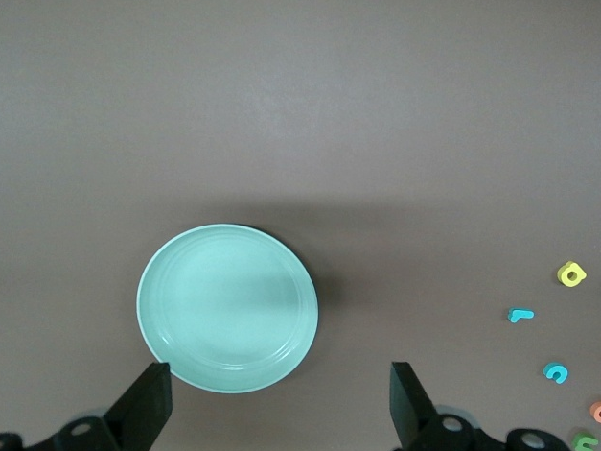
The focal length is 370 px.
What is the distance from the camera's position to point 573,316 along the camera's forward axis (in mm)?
426

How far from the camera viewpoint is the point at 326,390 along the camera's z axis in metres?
0.45

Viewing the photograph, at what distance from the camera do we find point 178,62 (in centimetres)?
38.0

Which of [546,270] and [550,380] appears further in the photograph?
[550,380]

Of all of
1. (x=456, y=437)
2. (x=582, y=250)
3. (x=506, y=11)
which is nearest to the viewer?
(x=456, y=437)

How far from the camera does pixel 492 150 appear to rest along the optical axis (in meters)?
0.39

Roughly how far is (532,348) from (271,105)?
1.352ft

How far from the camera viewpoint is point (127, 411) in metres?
0.11

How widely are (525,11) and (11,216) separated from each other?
0.58m

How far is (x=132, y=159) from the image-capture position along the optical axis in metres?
0.40

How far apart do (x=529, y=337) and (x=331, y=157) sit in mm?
316

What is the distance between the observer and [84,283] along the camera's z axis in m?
0.43

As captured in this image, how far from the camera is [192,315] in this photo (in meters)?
0.43

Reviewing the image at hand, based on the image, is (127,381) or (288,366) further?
(127,381)

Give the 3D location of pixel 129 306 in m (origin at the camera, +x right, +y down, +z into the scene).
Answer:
(-0.199, 0.095, 0.432)

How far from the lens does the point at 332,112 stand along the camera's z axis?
0.39 metres

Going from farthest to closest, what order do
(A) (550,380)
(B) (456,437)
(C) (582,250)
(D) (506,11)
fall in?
(A) (550,380), (C) (582,250), (D) (506,11), (B) (456,437)

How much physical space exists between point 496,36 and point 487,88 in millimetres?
50

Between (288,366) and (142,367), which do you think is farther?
(142,367)

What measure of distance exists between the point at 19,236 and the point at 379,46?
1.451 feet

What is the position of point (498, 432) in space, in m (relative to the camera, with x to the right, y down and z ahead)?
(0.250, 0.260, 0.457)

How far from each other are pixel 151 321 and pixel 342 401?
24.6 centimetres

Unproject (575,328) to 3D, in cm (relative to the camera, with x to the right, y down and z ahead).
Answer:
(32.4, 12.2, 42.9)
